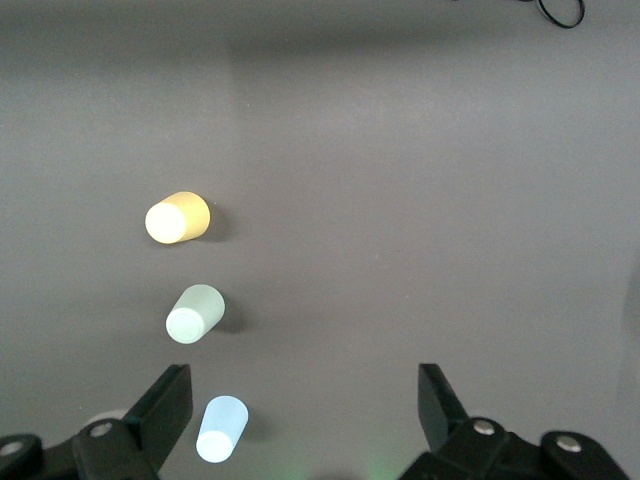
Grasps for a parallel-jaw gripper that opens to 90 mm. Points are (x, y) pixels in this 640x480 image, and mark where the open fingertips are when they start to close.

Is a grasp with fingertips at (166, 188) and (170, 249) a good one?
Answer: Yes

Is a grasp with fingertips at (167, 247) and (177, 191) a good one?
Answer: Yes

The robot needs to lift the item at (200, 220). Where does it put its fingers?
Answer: [[164, 193], [189, 245]]

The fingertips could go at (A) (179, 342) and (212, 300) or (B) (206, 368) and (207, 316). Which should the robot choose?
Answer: A

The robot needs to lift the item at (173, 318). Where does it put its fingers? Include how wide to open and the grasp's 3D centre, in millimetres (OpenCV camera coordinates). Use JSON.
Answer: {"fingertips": [[172, 300], [215, 331]], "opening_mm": 81, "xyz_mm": [-194, 113, 584]}

